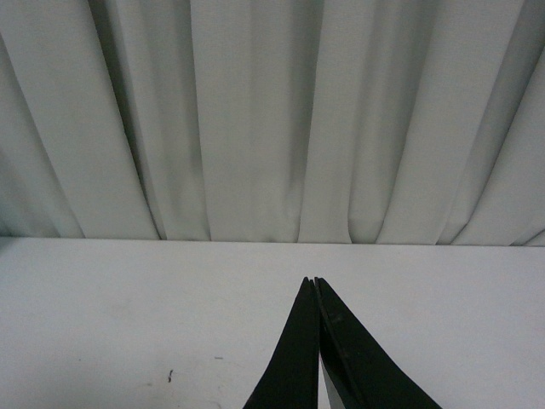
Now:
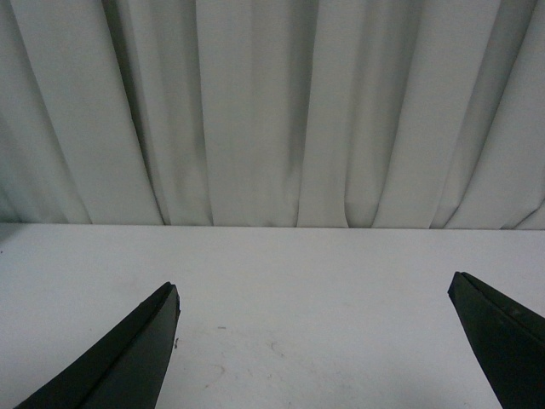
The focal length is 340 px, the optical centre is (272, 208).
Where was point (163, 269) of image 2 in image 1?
[157, 290]
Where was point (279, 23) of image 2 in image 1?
[279, 32]
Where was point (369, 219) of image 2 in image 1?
[373, 234]
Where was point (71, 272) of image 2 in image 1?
[61, 292]
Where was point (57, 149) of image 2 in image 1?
[45, 162]
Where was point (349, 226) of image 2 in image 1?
[352, 242]
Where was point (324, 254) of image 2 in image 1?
[326, 272]
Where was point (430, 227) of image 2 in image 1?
[437, 243]
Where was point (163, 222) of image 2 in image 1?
[159, 237]
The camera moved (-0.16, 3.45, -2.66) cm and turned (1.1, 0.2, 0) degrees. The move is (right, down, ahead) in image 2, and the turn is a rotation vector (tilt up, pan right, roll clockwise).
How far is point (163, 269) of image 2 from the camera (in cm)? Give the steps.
Same point in image 1: (157, 290)
Lens distortion: small
With the camera's turn undone = (157, 290) rotated by (-1.1, -0.2, 0) degrees = (155, 297)
Parallax in y = 297 - 269 = 28 px
Pixels from centre = 297 - 208 = 89 px
Depth = (focal length · move down - pixels from centre · move ahead) / parallax = (340 · 3.45 - 89 · (-2.66)) / 28 = (1173 - (-236.74)) / 28 = 1409.74 / 28 = 50.3 cm
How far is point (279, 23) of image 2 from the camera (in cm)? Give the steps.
Same point in image 1: (279, 32)
Lens distortion: small
With the camera's turn undone = (279, 32) rotated by (-1.1, -0.2, 0) degrees = (278, 40)
Parallax in y = 40 - 23 = 17 px
Pixels from centre = 40 - 208 = -168 px
Depth = (focal length · move down - pixels from centre · move ahead) / parallax = (340 · 3.45 - (-168) · (-2.66)) / 17 = (1173 - 446.88) / 17 = 726.12 / 17 = 42.7 cm
